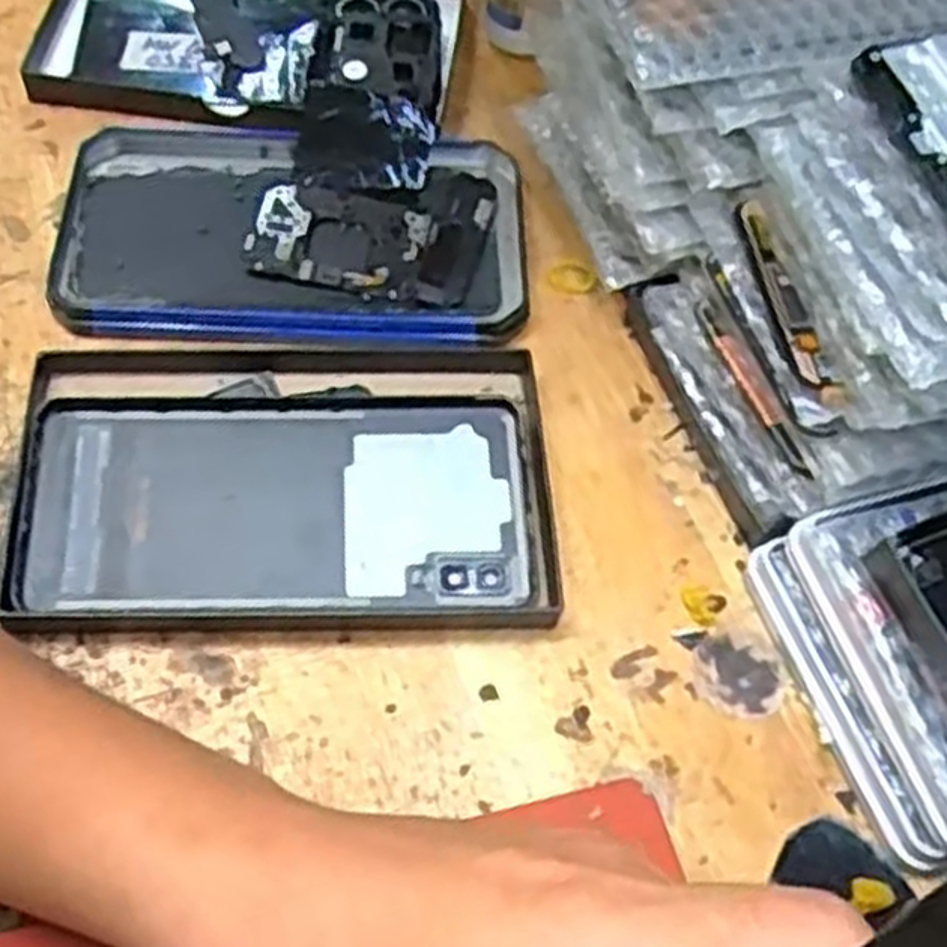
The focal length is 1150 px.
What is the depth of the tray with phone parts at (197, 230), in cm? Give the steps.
Edge pixels: (57, 230), (524, 242)
True span: about 17.9 cm
Span in the image = sqrt((524 - 57)^2 + (242 - 230)^2) = 467 px
Distance = focal length * true span / span in the image = 1150 * 17.9 / 467 = 44.1 cm
